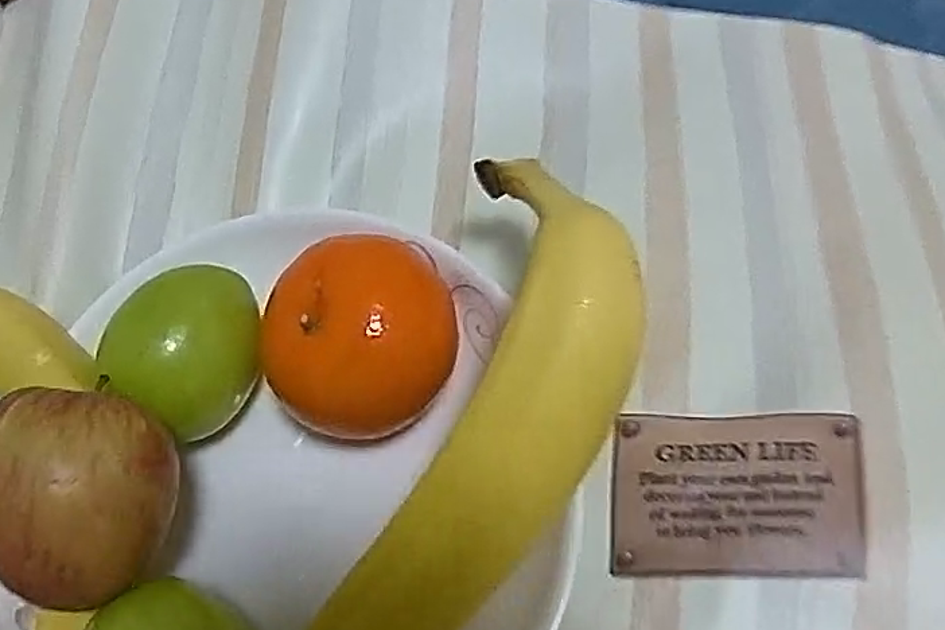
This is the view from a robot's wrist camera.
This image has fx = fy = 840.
Which way does the brown label have to go in the picture to reach the large orange located at x=362, y=318? Up or down? up
Toward the long banana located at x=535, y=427: must the brown label shift left or right in the frame? left
Is the long banana sitting left or right of the white plate located at x=280, y=505 in the photo? right
The long banana stays where it is. Does the large orange located at x=362, y=318 need to be moved left or right to reach it? right
From the large orange located at x=362, y=318, is the white plate located at x=280, y=505 down or up in the frame? down
Does the large orange located at x=362, y=318 span more than 4 cm in width? yep
To reach the long banana in this image, which way should the large orange located at x=362, y=318 go vertically? down
